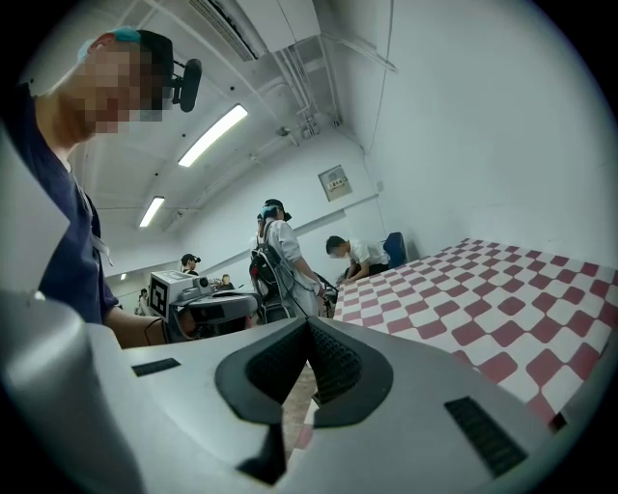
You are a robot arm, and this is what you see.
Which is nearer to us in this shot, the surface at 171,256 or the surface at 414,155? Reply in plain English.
The nearer to the camera, of the surface at 171,256 and the surface at 414,155, is the surface at 414,155.

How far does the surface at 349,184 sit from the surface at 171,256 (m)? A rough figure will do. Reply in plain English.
The actual distance between the surface at 171,256 and the surface at 349,184 is close to 5.2 metres.

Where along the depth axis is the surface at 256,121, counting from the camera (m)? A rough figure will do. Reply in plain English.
Seen from the camera, the surface at 256,121 lies at a depth of 1.9 metres.

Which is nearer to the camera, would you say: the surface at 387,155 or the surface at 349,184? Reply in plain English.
Between the surface at 387,155 and the surface at 349,184, the one that comes first in depth is the surface at 387,155.

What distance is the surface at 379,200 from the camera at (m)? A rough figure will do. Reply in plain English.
From where the picture was taken, the surface at 379,200 is about 2.3 metres away.

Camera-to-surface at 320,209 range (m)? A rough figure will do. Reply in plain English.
The surface at 320,209 has a depth from the camera of 2.6 metres.

